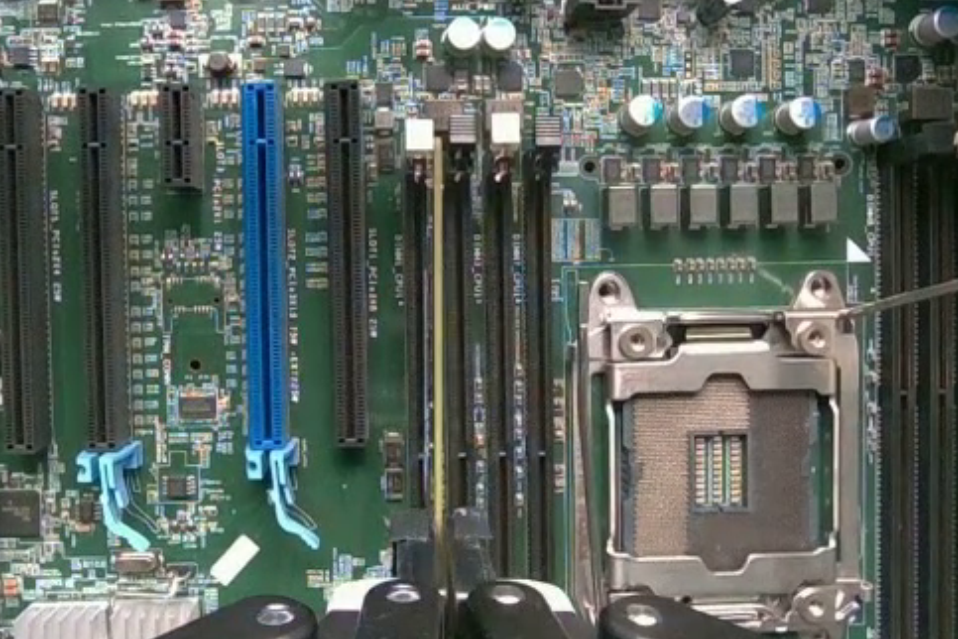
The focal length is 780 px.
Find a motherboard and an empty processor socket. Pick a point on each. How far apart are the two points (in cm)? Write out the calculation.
Motherboard: at (203, 298), depth ~ 20.2 cm
Empty processor socket: at (718, 445), depth ~ 20.3 cm
Gap in the image plane ~ 13.9 cm
Depth gap = 20.3 - 20.2 = 0.1 cm
Total distance = sqrt(gap in the image plane**2 + depth gap**2) = sqrt(13.9**2 + 0.1**2) = 13.9 cm
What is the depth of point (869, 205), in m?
0.20
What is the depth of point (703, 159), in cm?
20.4
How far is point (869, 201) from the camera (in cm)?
20.5
